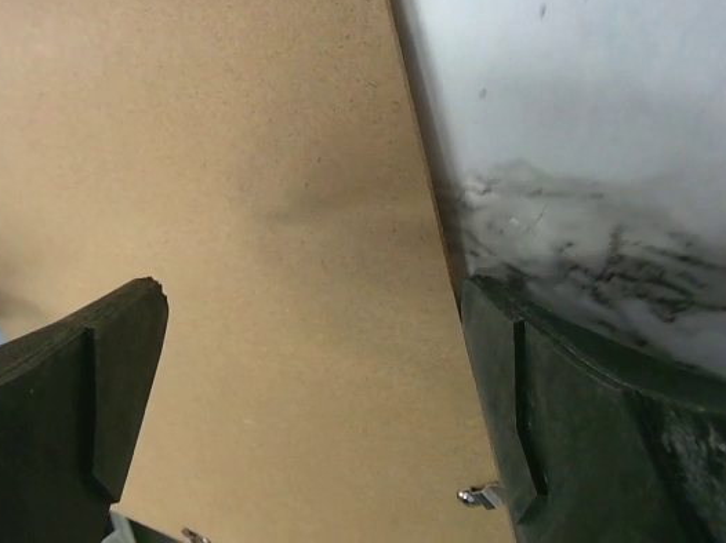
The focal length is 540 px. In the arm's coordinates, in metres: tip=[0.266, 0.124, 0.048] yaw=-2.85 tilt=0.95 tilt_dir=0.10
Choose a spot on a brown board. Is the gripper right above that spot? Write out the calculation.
Brown board: pixel (144, 87)
Where the gripper would land: (370, 255)
Offset right in the picture ~ -0.083 m
Offset up in the picture ~ 0.028 m
Picture right, in the arm's axes = (cos(yaw), sin(yaw)) = (cos(-2.85), sin(-2.85)) = (-0.958, -0.287)
Picture up, in the arm's axes = (-sin(yaw), cos(yaw)) = (0.287, -0.958)
Move = offset right * picture right + offset up * picture up = -0.083 * (-0.958, -0.287) + 0.028 * (0.287, -0.958) = (0.088, -0.003) m
Target = tip + move = (0.266, 0.124) + (0.088, -0.003) = (0.354, 0.121) m
Distance to move = sqrt(0.088**2 + (-0.003)**2) = 0.088 m
Lined up (within 0.02 m)? 0.088 >= 0.02, so no
